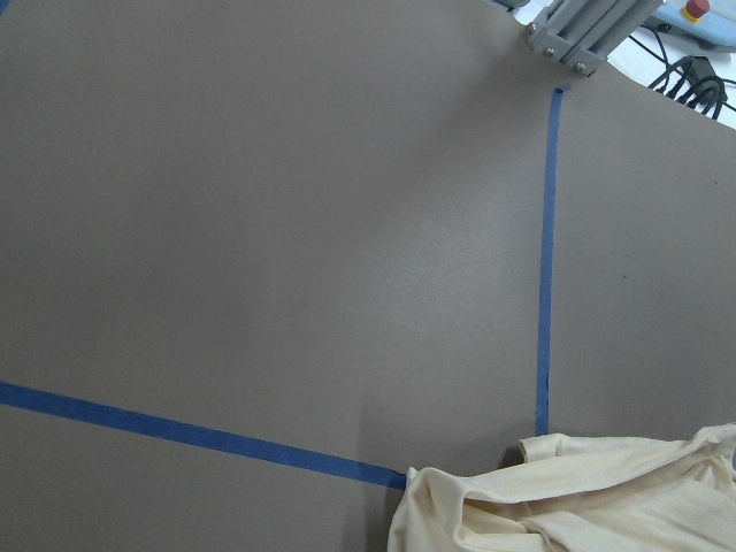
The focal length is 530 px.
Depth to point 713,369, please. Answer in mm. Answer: 425 mm or so.
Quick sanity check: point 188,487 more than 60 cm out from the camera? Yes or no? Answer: No.
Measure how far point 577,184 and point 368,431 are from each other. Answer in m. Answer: Roughly 0.271 m.
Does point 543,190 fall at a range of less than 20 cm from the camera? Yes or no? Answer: No.
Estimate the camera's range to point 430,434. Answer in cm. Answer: Roughly 32.9 cm from the viewpoint.
